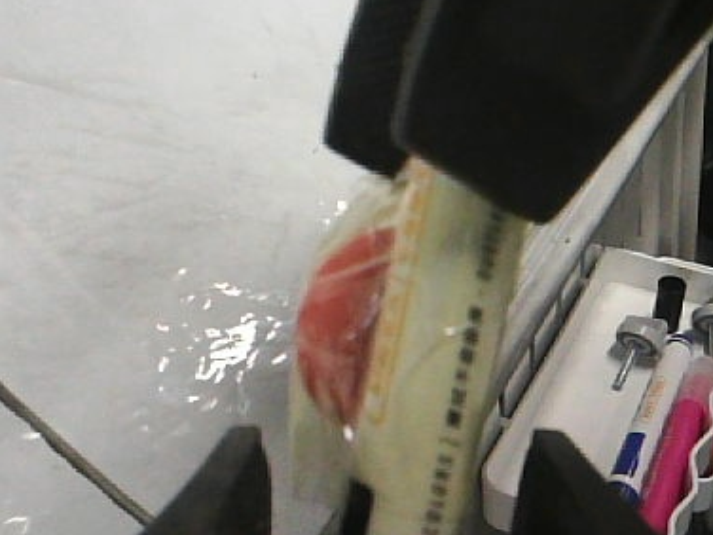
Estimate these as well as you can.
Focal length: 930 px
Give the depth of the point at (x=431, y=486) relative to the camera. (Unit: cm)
11.4
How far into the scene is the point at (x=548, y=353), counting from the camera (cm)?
50.4
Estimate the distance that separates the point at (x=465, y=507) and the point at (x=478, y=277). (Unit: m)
0.031
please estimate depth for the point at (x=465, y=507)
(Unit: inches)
4.7
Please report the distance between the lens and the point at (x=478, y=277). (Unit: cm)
11.1
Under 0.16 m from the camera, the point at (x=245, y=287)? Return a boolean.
False
